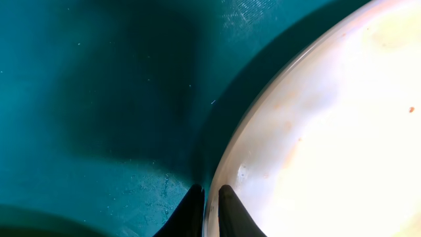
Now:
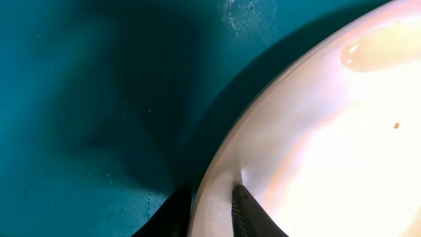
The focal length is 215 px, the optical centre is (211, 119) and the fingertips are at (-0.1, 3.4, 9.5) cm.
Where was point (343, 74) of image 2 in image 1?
[363, 52]
